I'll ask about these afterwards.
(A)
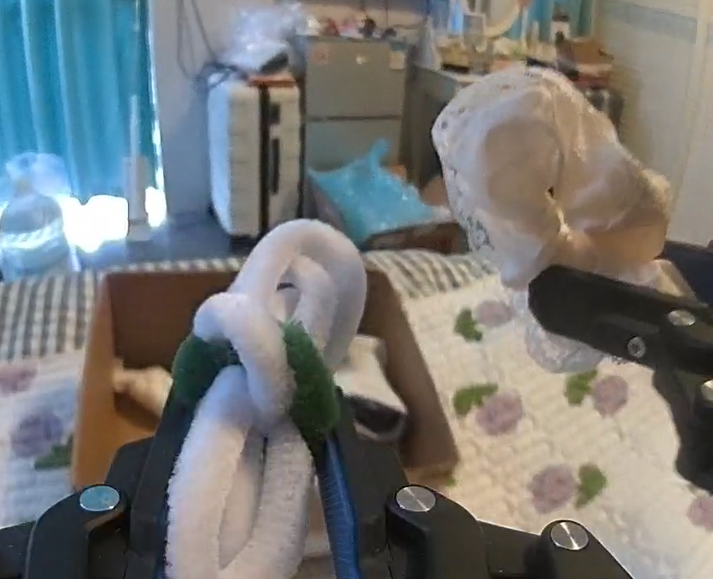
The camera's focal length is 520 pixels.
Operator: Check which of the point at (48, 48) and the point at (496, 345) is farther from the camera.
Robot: The point at (48, 48)
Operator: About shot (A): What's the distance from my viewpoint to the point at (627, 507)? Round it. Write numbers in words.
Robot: Thirty-four centimetres
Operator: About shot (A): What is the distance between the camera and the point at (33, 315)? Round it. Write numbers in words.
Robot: Forty-two centimetres
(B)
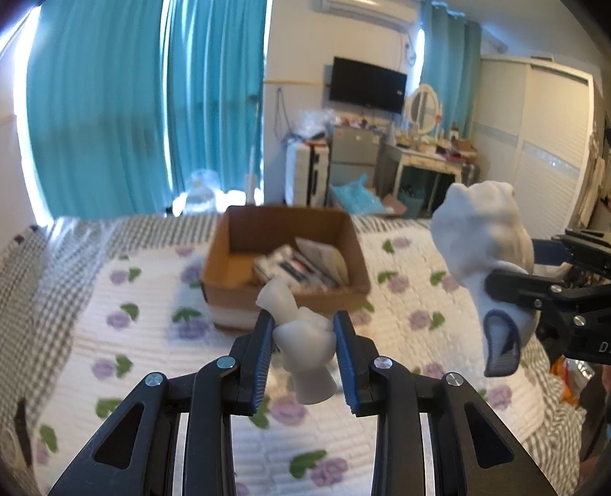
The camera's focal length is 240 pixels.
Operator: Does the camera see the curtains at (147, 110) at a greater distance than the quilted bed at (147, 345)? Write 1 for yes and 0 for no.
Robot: 1
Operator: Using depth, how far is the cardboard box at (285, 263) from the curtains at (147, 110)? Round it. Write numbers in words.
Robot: One hundred eighty centimetres
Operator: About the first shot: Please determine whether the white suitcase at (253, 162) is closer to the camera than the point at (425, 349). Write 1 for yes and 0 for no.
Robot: 0
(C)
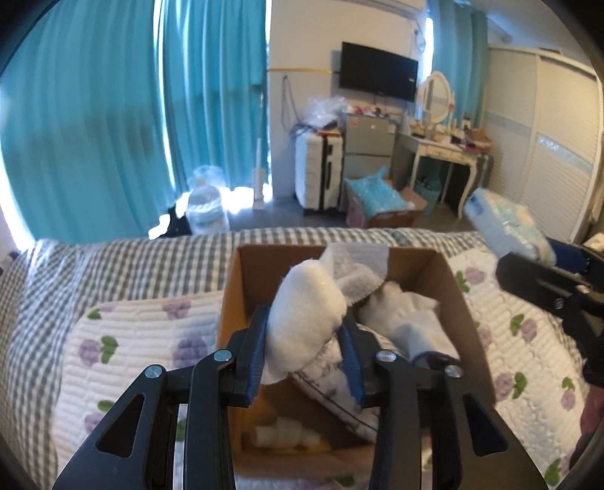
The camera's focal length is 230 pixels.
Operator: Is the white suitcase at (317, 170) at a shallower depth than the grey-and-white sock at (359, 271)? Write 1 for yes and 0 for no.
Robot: 0
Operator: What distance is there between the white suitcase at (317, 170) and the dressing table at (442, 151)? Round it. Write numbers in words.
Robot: One hundred one centimetres
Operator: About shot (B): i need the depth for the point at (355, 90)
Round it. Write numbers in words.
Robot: One hundred sixty-seven centimetres
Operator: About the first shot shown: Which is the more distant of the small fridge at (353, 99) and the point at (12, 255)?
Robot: The small fridge at (353, 99)
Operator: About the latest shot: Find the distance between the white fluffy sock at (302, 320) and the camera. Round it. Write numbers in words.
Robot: Nine centimetres
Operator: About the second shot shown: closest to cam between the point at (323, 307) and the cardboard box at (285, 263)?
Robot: The point at (323, 307)
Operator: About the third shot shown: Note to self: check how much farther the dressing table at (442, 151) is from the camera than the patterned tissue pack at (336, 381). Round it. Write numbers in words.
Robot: One hundred twenty-seven centimetres
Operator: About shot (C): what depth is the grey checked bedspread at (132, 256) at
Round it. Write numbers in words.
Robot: Thirty-three centimetres
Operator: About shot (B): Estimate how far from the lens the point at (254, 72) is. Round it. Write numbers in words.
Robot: One hundred sixty centimetres
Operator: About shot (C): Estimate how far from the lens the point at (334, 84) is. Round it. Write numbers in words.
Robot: One hundred forty-three centimetres
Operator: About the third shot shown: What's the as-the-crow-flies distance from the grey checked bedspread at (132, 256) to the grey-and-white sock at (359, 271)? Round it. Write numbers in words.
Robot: Thirty-eight centimetres
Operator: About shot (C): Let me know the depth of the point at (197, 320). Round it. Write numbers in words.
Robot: Twenty-six centimetres
